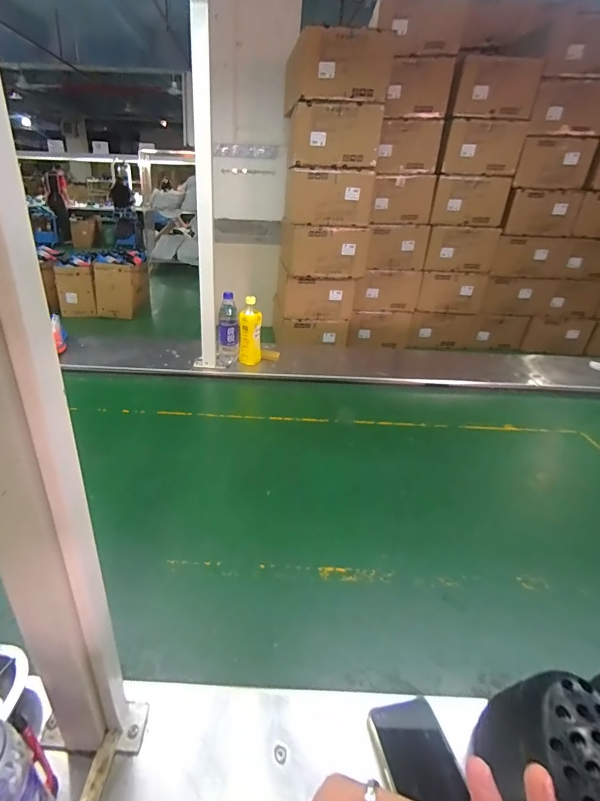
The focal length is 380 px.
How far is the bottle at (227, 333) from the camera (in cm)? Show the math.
Edges: (227, 291), (227, 366)
True size ≈ 24.1 cm
Size in the image = 366 − 291 = 75 px
Distance = focal length × true size ÷ size in the image = 380 × 24.1 ÷ 75 = 122.1 cm
